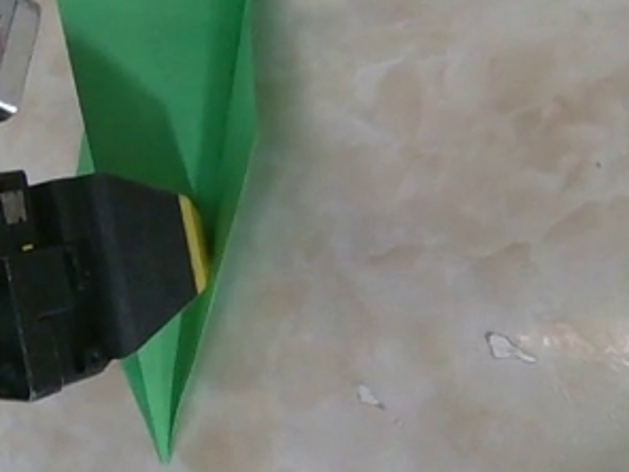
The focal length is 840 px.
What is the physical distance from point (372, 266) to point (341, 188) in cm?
3.1

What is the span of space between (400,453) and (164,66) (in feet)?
0.53

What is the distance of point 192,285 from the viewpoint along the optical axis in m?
0.29

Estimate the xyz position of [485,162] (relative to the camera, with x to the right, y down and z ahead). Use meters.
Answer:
(0.053, -0.023, 0.255)

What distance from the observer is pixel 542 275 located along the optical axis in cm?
23.9

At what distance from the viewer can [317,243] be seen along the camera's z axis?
0.30 metres

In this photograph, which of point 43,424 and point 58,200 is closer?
point 58,200

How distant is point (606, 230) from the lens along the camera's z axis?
22.8 centimetres

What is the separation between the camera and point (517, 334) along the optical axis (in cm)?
24.2

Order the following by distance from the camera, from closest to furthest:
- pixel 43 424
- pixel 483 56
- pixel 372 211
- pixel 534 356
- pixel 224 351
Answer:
pixel 534 356 → pixel 483 56 → pixel 372 211 → pixel 224 351 → pixel 43 424

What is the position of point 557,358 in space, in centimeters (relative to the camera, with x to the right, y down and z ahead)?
(6.9, 3.4, 23.3)

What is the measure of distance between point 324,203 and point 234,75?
62 mm

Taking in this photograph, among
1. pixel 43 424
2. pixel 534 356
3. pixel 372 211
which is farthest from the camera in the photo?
pixel 43 424

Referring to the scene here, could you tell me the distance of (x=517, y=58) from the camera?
252mm

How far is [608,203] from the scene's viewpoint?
228 millimetres

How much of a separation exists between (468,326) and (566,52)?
0.284 feet

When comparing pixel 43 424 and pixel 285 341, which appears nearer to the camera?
pixel 285 341

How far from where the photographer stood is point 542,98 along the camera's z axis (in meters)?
0.24

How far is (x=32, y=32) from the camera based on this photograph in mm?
274

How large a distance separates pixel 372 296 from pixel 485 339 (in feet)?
0.14

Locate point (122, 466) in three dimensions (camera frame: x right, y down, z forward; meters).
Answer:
(-0.079, 0.095, 0.352)

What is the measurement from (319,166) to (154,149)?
2.42 inches
